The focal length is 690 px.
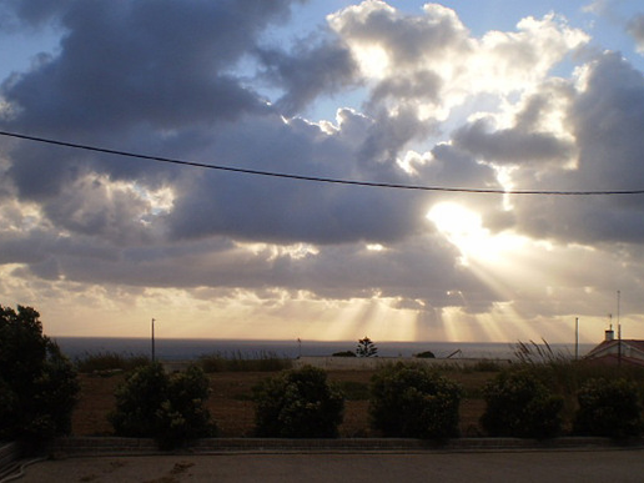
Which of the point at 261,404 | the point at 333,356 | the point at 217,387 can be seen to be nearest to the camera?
the point at 261,404

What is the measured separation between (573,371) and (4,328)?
13.5 metres

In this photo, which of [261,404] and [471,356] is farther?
[471,356]

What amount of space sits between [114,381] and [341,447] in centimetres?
1339

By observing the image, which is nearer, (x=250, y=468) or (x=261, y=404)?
(x=250, y=468)

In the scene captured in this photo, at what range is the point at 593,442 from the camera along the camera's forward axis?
12053 millimetres

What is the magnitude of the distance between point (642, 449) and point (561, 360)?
19.8 feet

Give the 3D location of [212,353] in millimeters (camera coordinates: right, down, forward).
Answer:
(-4918, 5074, 31405)

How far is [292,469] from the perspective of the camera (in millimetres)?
9366

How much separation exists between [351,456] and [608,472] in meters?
3.78

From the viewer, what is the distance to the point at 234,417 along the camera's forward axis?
45.7 ft

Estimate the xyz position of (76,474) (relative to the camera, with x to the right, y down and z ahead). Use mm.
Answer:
(-3042, 2900, 8693)

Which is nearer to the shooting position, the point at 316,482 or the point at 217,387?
the point at 316,482

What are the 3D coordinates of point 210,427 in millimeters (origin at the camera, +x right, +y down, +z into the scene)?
(-1687, 2814, 10529)

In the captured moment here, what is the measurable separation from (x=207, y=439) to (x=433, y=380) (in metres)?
3.87

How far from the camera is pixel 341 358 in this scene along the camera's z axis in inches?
1486

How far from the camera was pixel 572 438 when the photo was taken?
39.2 ft

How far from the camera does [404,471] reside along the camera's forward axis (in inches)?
377

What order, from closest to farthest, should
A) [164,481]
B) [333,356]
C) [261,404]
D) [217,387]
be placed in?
[164,481] < [261,404] < [217,387] < [333,356]

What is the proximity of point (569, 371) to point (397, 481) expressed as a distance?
10137 mm

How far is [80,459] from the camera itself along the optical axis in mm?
9473

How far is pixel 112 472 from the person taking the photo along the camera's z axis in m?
8.86

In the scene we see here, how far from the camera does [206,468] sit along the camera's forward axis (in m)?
9.23
